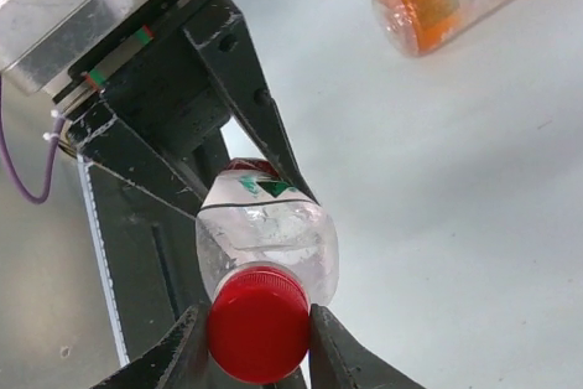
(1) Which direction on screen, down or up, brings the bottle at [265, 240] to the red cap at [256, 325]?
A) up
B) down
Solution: B) down
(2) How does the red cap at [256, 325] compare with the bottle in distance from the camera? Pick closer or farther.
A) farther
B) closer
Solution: B) closer
